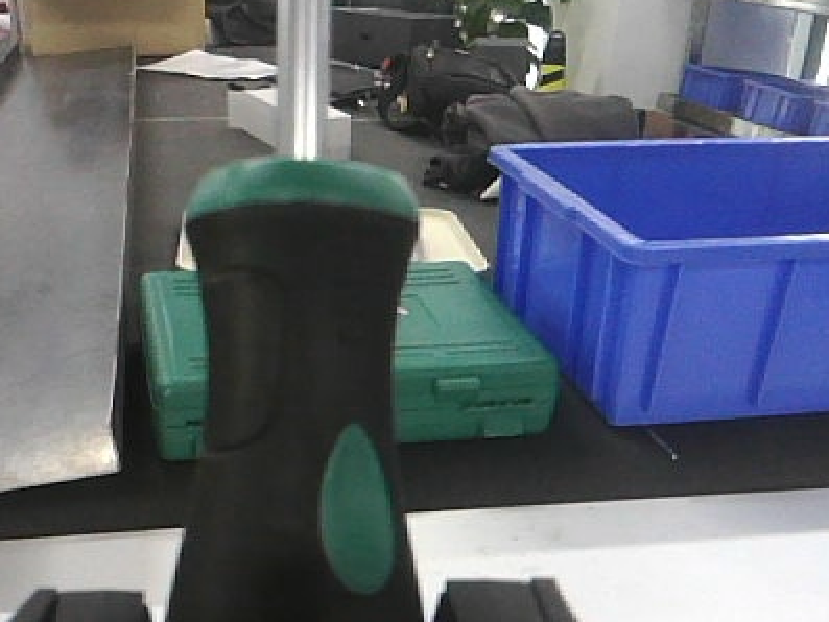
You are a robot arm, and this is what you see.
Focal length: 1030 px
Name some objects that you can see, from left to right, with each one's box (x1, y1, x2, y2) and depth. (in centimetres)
- green plastic case: [140, 261, 560, 461]; 84.9 cm
- black backpack: [376, 44, 518, 134]; 198.2 cm

